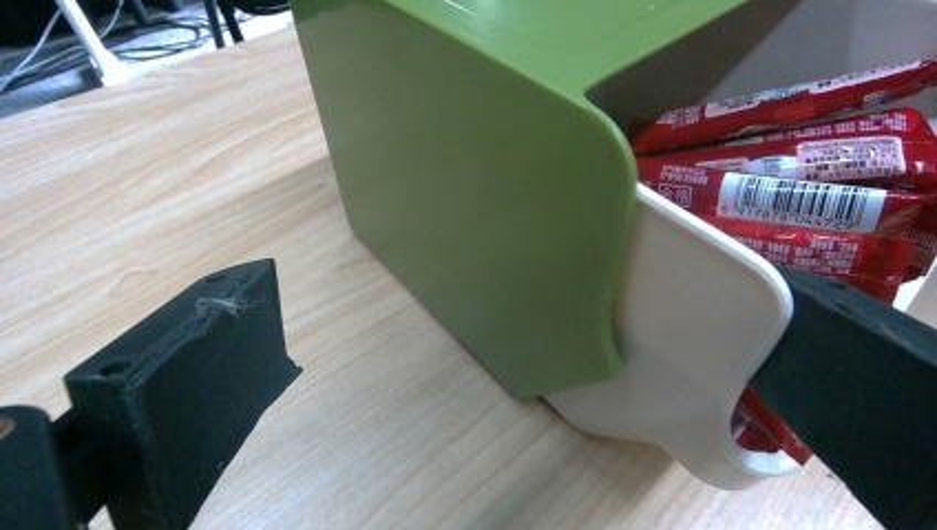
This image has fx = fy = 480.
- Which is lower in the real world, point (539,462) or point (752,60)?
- Point (539,462) is lower.
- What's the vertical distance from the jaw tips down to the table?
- The drop is 8.4 centimetres.
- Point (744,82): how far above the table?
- It's 8.6 centimetres up.
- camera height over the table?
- The camera is at 17.6 centimetres.
